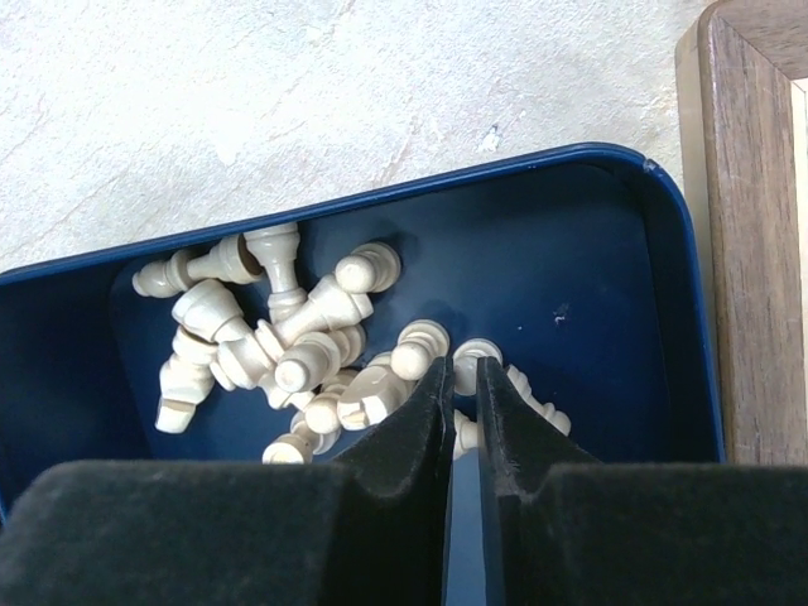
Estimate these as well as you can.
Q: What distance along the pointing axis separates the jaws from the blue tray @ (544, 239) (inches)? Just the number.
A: 1.6
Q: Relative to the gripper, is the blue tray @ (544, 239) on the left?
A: no
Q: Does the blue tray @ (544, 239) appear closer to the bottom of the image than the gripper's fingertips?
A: no
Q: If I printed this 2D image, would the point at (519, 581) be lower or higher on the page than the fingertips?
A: lower
